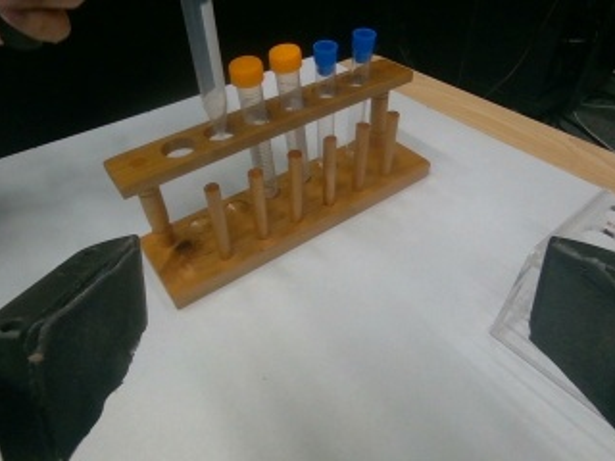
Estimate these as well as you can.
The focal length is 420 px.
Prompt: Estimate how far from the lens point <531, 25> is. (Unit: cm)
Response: 128.9 cm

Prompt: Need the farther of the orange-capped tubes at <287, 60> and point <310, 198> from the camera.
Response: Point <310, 198>

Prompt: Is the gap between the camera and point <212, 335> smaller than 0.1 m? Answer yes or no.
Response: No

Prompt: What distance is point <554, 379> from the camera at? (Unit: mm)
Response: 233 mm

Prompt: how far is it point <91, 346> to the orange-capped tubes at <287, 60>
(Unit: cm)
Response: 23.5 cm

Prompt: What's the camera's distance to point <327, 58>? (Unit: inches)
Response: 11.1 in

